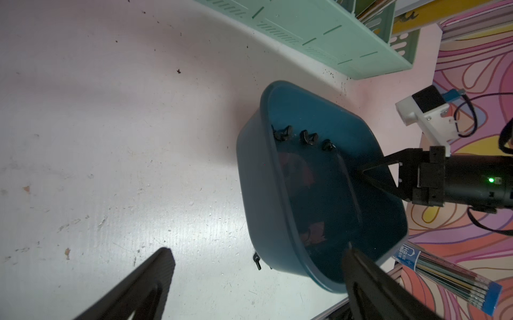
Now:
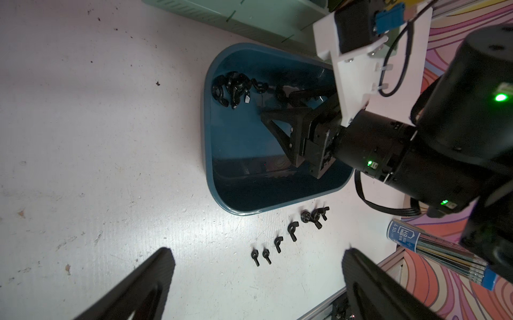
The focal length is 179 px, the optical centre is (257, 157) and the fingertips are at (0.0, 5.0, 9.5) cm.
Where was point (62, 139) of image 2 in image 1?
[77, 116]
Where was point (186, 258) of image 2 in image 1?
[189, 254]
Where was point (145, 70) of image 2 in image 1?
[168, 57]
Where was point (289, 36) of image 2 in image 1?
[311, 39]
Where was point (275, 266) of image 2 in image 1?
[276, 272]
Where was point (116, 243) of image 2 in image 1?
[120, 231]
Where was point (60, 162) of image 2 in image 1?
[73, 139]
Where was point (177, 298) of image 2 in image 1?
[175, 296]
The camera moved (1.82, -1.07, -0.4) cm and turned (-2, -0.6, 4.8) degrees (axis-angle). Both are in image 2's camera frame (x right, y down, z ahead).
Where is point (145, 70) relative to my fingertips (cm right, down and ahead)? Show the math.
Same point in image 1: (168, 57)
Lens distortion: small
Corrected for the turn = (168, 57) rotated by (2, 0.6, -4.8) degrees = (160, 57)
Shift in x = 160 − 145 = 15 px
Pixels from centre = 160 − 257 = -97 px
Depth = (focal length × move right − pixels from centre × move ahead) / shift = (179 × 1.82 − (-97) × (-0.4)) / 15 = (325.78 − 38.8) / 15 = 286.98 / 15 = 19.1 cm
Right of the camera ≈ -11.9 cm
Down from the camera ≈ -8.7 cm
Offset = (right, down, depth) − fingertips = (-11.9, -8.7, 19.1) − (0.0, 5.0, 9.5) = (-11.9, -13.7, 9.6) cm
Is that point where the fingertips would close? no
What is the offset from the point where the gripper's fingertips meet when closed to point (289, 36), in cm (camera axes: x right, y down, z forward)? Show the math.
Same point in image 1: (311, 39)
Lens distortion: small
Corrected for the turn = (311, 39) rotated by (2, 0.6, -4.8) degrees = (304, 25)
Shift in x = 304 − 289 = 15 px
Pixels from centre = 304 − 257 = 47 px
Depth = (focal length × move right − pixels from centre × move ahead) / shift = (179 × 1.82 − 47 × (-0.4)) / 15 = (325.78 − (-18.8)) / 15 = 344.58 / 15 = 23.0 cm
Right of the camera ≈ 4.1 cm
Down from the camera ≈ -14.5 cm
Offset = (right, down, depth) − fingertips = (4.1, -14.5, 23.0) − (0.0, 5.0, 9.5) = (4.1, -19.5, 13.5) cm
Is that point where the fingertips would close? no
